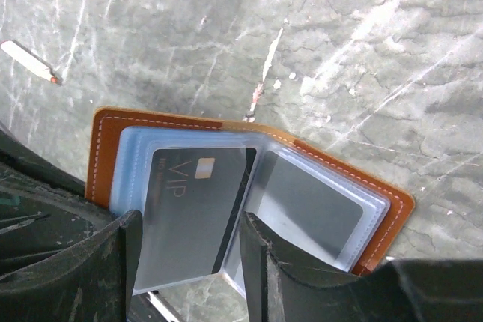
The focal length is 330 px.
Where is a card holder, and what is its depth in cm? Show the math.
Location: (348, 213)
Opposite edges: (85, 196), (399, 230)
Span in the image = √((399 - 85)² + (230 - 196)²) = 316 px
Physical span ≈ 13.6 cm
Depth = focal length · physical span / span in the image = 330 · 13.6 / 316 = 14.2 cm
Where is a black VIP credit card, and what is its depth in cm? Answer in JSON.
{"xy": [198, 176], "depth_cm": 15.2}
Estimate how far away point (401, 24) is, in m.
0.122
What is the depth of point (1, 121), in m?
0.435
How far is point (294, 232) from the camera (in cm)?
15.8
